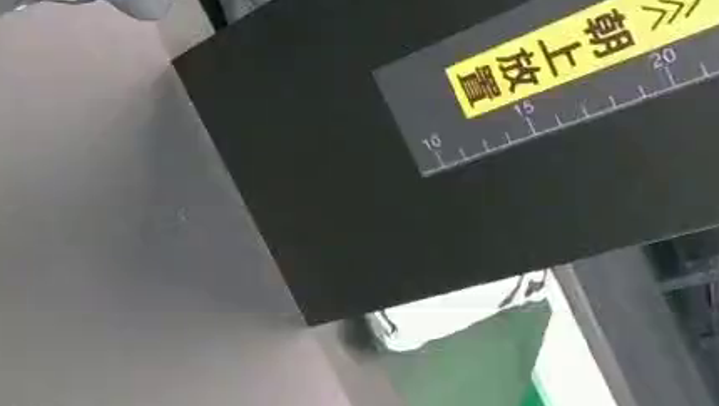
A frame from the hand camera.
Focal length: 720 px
- the point at (701, 55) distance to camera: 24.1 cm.
- the point at (469, 199) distance to camera: 28.8 cm.
- the point at (522, 256) depth estimate: 28.9 cm.
- more remote of the point at (24, 119) and the point at (308, 228): The point at (308, 228).
